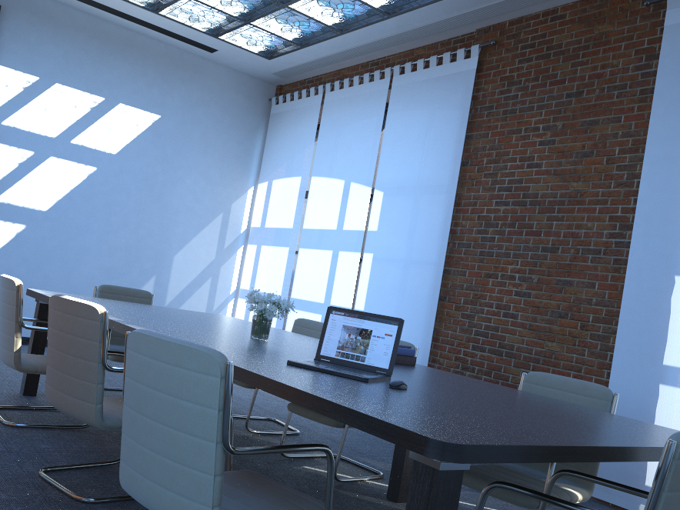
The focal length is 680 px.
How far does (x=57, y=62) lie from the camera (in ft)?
26.0

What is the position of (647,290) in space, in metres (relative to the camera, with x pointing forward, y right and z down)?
(4.93, 2.19, 0.25)

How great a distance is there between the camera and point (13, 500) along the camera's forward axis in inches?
117

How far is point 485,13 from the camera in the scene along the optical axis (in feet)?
21.2

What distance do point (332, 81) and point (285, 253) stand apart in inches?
89.4

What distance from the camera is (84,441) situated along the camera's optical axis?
163 inches

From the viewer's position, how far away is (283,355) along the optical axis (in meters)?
3.37

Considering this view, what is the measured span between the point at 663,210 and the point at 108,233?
6.22 meters

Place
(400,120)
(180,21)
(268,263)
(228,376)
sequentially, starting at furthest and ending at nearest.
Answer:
(268,263) > (180,21) > (400,120) > (228,376)

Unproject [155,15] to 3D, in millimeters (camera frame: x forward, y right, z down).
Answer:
(7837, -2114, -2750)

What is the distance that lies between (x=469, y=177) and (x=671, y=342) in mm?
2501

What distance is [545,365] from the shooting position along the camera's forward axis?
18.2 ft

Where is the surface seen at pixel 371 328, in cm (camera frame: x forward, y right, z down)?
(313, 14, 34)

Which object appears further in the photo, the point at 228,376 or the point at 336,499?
the point at 336,499

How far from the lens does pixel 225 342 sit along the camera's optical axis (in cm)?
350

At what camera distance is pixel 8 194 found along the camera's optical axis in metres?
7.67

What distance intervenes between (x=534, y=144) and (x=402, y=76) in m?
2.02

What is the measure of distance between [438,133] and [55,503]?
5057 mm

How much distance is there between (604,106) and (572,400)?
9.48 ft

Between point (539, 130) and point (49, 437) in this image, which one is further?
point (539, 130)

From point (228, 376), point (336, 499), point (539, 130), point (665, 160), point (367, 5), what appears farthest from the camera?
point (367, 5)

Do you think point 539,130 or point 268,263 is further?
point 268,263

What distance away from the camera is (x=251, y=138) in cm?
956
